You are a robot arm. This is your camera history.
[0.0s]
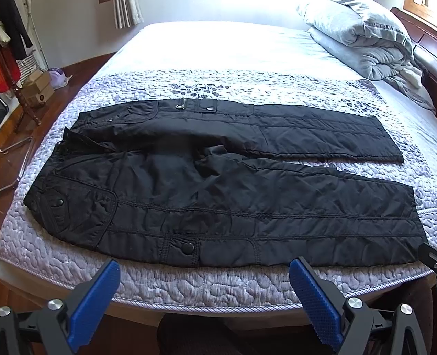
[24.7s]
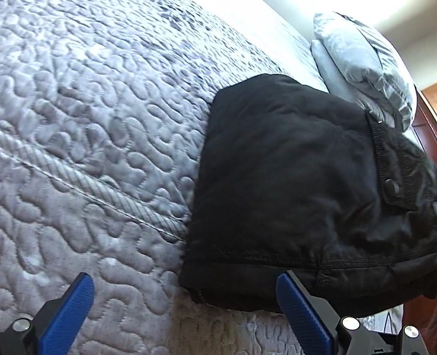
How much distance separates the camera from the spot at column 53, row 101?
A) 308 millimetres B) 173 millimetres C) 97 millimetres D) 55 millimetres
B
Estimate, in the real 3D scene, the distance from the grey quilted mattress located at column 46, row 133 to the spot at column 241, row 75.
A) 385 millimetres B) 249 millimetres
A
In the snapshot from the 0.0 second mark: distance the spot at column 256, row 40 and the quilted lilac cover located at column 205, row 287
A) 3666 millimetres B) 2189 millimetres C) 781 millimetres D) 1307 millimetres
D
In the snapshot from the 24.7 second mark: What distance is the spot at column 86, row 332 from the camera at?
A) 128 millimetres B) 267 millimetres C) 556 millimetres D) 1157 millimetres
A
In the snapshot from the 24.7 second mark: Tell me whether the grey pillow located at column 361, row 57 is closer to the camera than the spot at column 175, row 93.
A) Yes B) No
B
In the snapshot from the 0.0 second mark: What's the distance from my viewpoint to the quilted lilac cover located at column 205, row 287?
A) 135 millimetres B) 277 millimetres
B
